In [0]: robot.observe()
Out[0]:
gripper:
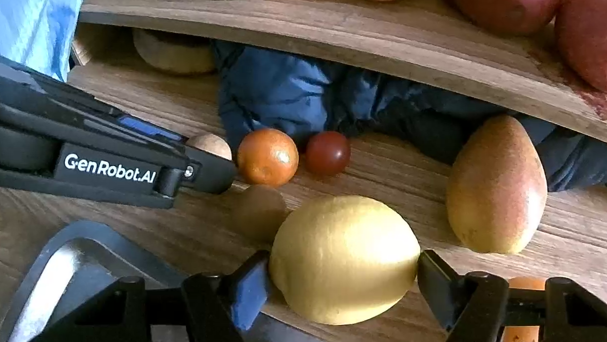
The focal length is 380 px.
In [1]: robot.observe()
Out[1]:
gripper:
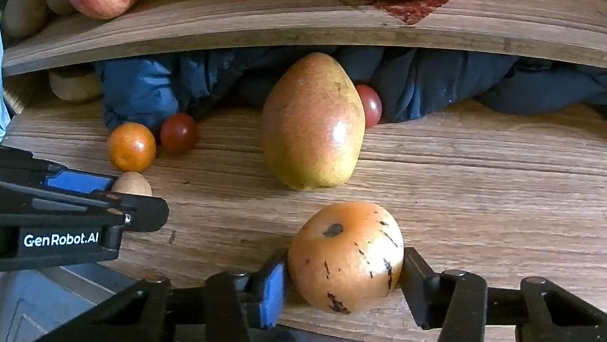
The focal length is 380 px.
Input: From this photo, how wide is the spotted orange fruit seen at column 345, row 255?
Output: About 4.4cm.
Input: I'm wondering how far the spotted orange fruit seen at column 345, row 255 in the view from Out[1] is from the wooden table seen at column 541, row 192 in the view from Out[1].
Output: About 12.4cm.
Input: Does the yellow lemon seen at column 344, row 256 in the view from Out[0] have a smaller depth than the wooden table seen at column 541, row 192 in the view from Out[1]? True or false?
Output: True.
